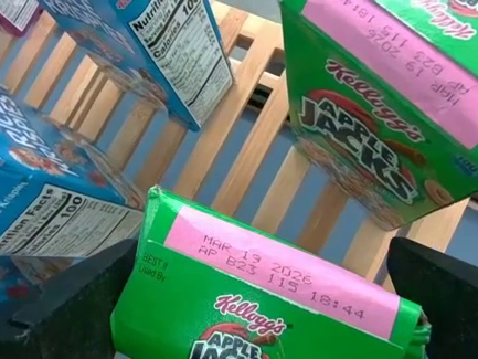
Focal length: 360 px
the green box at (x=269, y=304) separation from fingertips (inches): 1.2
